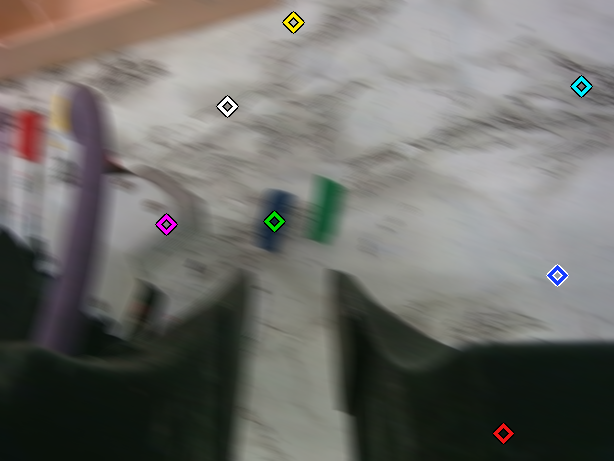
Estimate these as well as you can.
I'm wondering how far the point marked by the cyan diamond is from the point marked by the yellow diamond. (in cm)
Approximately 18.0 centimeters
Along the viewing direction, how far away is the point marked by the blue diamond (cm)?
Approximately 21.3 centimeters
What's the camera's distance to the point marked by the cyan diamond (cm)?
Approximately 20.7 centimeters
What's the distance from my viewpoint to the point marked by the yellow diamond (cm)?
Approximately 25.4 centimeters
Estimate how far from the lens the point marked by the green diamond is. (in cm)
Approximately 25.2 centimeters
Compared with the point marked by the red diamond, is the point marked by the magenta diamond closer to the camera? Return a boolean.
False
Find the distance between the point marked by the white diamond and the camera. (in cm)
Approximately 27.0 centimeters
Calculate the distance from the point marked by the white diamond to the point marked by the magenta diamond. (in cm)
Approximately 13.8 centimeters
